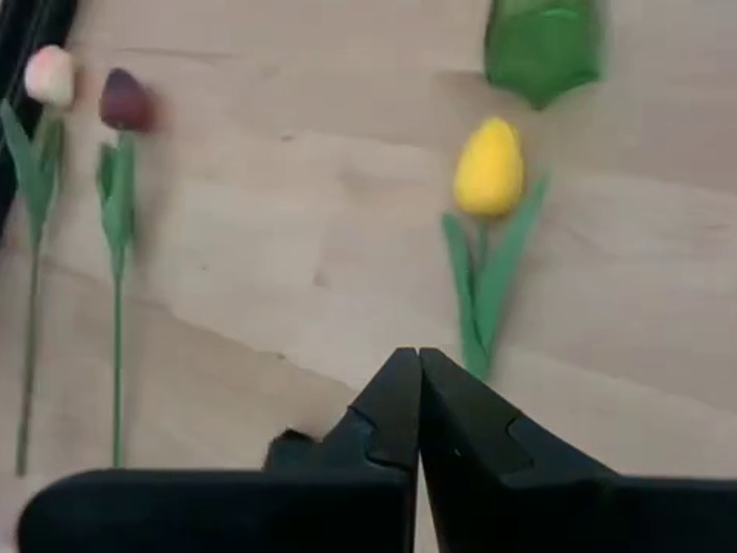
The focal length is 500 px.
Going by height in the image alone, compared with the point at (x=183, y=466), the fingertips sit higher.
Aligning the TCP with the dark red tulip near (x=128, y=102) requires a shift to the left.
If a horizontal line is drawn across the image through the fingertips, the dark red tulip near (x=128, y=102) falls above it.
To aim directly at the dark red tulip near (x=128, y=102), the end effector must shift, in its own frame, up.
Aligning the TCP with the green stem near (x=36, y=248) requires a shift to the left.
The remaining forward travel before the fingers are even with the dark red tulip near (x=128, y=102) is 27.9 cm.
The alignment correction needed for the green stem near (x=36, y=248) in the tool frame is 28.4 cm to the left and 6.0 cm down.
